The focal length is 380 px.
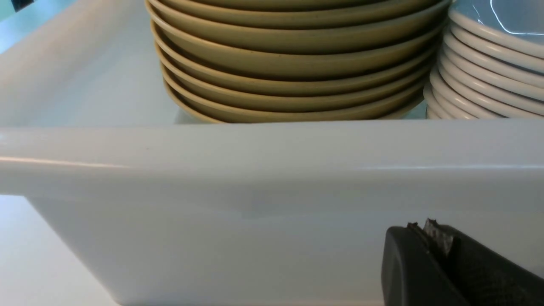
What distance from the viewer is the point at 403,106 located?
0.243 m

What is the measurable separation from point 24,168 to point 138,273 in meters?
0.101

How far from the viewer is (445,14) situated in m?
0.221

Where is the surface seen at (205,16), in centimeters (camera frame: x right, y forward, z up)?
(-3.6, 20.4, 7.5)

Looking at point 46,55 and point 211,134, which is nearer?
point 211,134

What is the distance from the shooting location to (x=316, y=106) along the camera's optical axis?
0.737 feet

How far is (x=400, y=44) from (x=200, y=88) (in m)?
0.119

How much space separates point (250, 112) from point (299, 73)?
3.9 centimetres

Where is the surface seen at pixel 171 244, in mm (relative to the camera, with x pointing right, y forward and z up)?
(-50, 187, -42)

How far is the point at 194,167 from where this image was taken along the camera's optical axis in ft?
0.408

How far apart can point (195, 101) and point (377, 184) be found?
159 mm

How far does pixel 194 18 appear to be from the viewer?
20.7 cm

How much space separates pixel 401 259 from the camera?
0.097 m

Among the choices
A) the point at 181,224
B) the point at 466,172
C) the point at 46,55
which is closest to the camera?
the point at 466,172

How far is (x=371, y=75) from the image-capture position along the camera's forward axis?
8.46 inches

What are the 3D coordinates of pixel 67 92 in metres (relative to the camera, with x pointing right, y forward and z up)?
(-0.124, 0.232, 0.039)

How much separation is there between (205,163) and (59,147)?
0.176 ft

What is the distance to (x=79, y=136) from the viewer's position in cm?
13.8

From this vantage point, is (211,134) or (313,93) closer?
(211,134)

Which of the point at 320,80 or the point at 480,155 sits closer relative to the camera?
the point at 480,155

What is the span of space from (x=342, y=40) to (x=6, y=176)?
0.517 ft

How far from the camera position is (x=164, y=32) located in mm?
237

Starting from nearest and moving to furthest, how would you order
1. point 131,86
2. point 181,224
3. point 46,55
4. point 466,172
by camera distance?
point 466,172 < point 181,224 < point 46,55 < point 131,86
